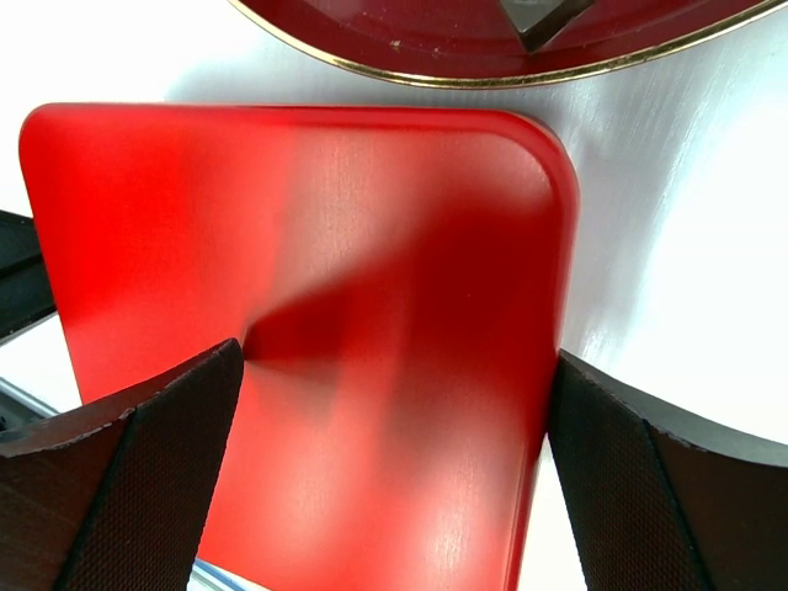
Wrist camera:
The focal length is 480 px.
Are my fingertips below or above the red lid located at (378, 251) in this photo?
In the photo, the fingertips are below the red lid located at (378, 251).
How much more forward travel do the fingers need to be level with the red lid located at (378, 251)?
0.8 centimetres ahead.
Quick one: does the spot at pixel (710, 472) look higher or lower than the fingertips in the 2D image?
The spot at pixel (710, 472) is lower in the 2D image.
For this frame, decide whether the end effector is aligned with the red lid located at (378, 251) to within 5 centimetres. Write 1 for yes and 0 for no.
1
